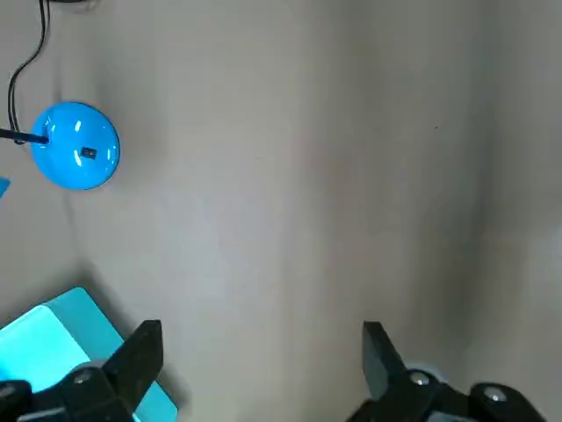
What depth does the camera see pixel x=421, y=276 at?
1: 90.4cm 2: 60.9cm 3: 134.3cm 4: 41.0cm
2: 60.9cm
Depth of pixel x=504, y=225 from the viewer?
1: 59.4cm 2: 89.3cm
1: 59.4cm
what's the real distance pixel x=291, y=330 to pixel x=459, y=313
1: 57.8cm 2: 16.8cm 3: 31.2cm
3: 31.2cm
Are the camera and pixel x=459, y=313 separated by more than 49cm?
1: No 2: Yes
2: Yes
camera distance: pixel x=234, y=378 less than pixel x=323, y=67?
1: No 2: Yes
1: No
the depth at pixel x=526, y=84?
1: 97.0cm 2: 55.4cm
2: 55.4cm
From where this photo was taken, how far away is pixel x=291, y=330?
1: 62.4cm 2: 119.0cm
1: 62.4cm
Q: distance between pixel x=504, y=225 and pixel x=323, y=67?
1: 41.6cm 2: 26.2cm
1: 41.6cm
